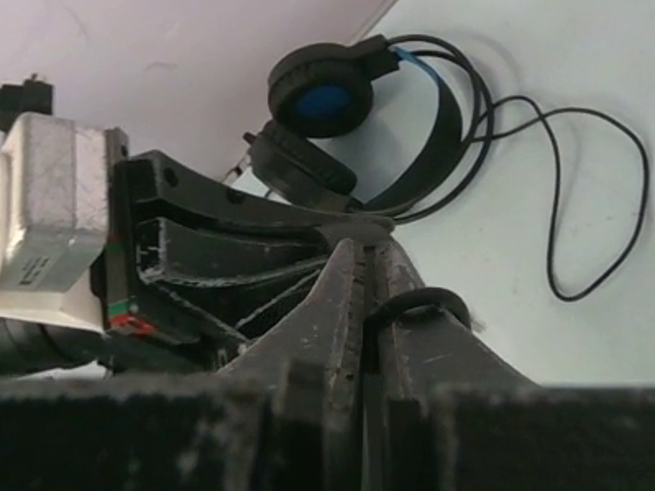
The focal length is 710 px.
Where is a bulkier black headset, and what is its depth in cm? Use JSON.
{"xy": [322, 79], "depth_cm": 64.9}
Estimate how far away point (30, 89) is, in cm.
21.2
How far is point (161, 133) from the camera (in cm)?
80.8
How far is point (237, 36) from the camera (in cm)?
78.2
